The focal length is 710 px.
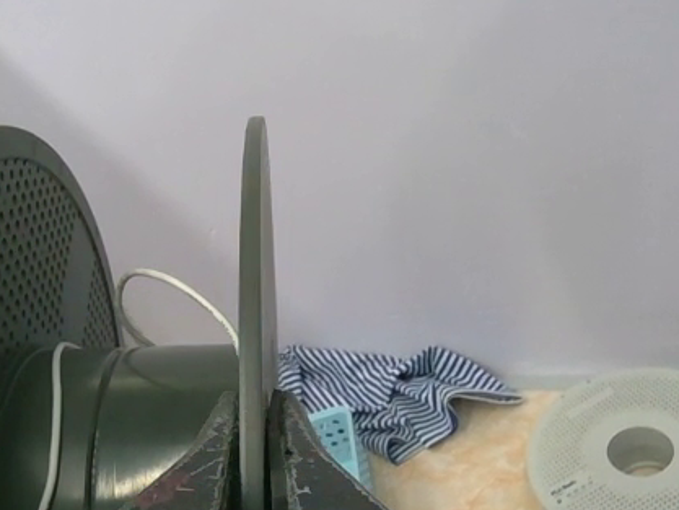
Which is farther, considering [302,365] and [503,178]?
[302,365]

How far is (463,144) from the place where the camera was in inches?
27.89

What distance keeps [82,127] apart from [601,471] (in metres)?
0.693

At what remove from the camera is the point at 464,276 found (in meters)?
0.813

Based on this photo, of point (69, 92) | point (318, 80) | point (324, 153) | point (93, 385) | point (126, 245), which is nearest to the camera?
point (93, 385)

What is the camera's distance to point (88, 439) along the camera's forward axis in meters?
0.148

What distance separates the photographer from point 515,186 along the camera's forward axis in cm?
72.0

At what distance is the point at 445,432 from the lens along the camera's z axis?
31.86 inches

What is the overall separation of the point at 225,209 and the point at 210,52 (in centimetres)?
20.4

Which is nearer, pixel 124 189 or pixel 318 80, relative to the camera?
pixel 318 80

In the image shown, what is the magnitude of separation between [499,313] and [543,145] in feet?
0.744

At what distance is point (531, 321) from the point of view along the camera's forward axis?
2.697 ft

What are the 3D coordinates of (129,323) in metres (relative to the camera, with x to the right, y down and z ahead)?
(-0.328, 0.106, 1.068)

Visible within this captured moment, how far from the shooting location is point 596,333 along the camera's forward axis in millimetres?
803

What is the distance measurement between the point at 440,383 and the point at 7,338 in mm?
728

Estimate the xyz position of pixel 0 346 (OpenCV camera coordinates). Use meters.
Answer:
(-0.075, 0.020, 0.150)

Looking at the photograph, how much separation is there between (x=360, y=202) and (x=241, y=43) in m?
0.212

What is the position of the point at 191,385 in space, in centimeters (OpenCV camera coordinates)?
(-3.3, 2.9, 15.5)

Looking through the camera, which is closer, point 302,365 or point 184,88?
point 184,88

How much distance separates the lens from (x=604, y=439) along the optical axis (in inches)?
26.25

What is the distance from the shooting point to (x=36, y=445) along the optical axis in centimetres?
14.7

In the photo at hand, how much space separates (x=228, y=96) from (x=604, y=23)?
14.58 inches

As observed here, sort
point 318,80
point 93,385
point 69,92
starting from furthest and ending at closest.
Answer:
point 69,92 > point 318,80 > point 93,385
